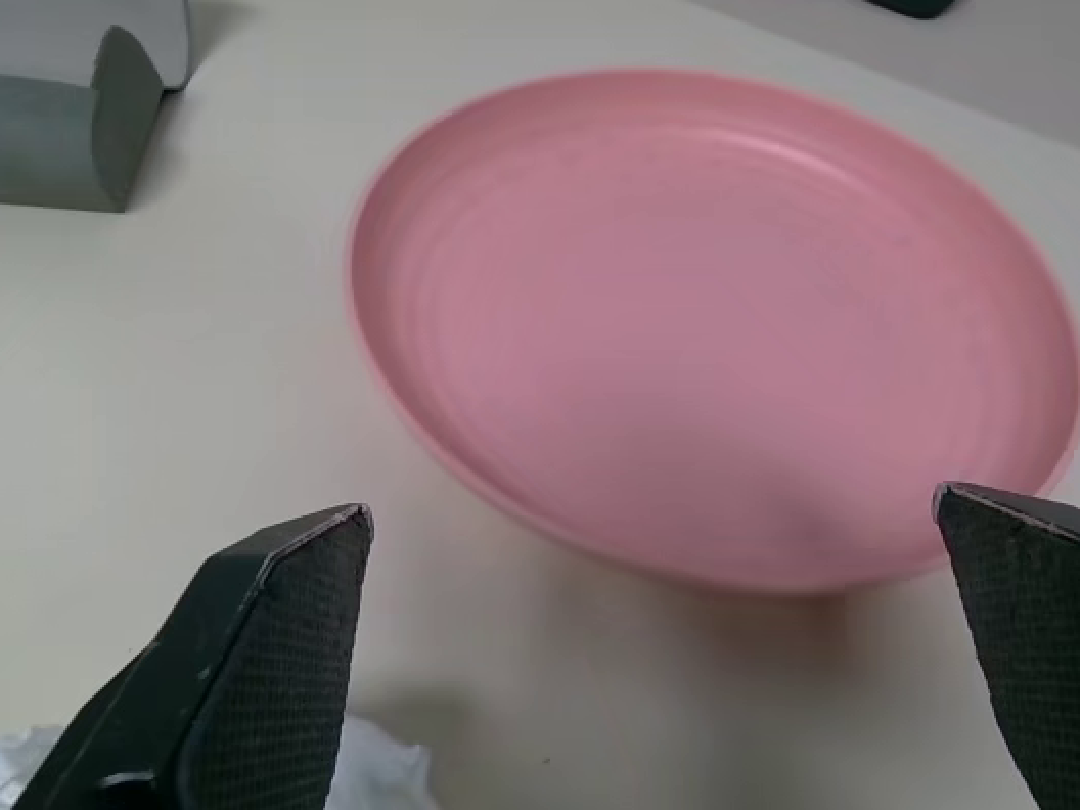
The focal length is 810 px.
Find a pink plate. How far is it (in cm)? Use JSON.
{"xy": [694, 318], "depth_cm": 23.5}
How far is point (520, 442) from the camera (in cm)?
19.8
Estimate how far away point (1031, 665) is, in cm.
8.2
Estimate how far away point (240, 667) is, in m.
0.07
